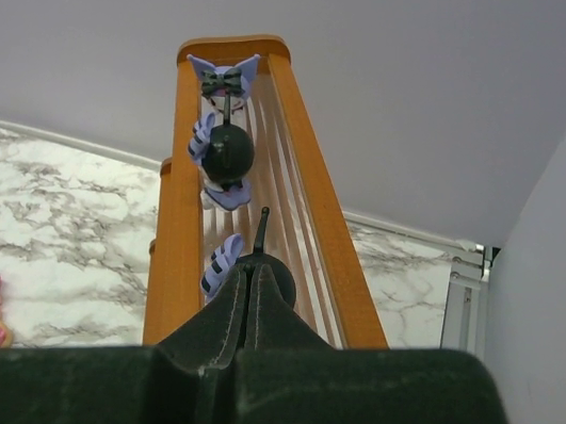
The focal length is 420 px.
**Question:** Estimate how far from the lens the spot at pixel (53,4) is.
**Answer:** 63 cm

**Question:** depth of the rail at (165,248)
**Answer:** 23 cm

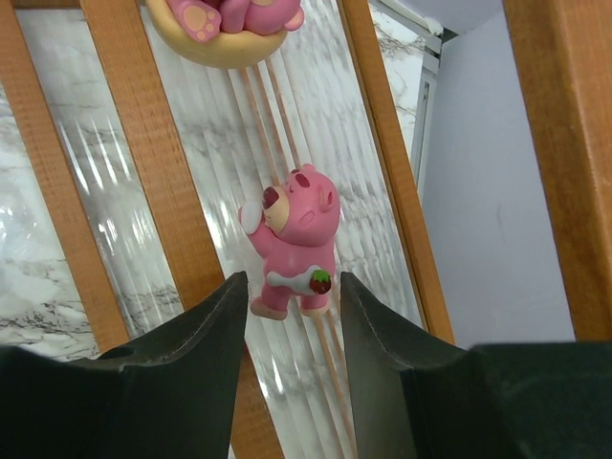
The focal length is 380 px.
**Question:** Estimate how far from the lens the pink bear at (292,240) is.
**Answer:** 15 cm

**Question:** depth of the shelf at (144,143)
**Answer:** 15 cm

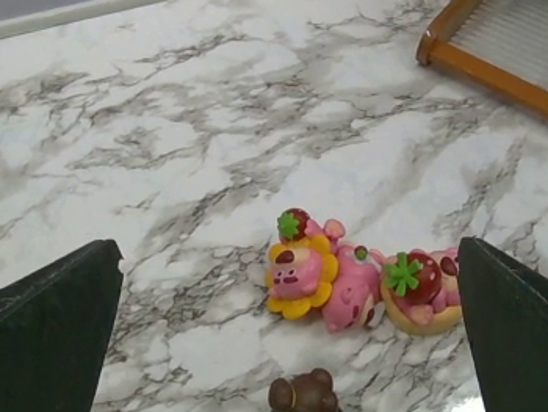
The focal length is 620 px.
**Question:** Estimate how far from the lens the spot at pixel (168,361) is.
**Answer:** 39 cm

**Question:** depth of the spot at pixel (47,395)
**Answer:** 11 cm

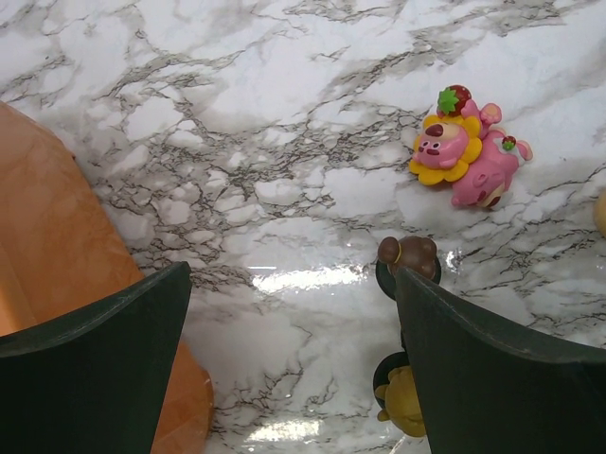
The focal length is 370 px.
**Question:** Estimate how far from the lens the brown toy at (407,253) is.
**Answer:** 23 cm

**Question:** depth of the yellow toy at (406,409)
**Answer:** 21 cm

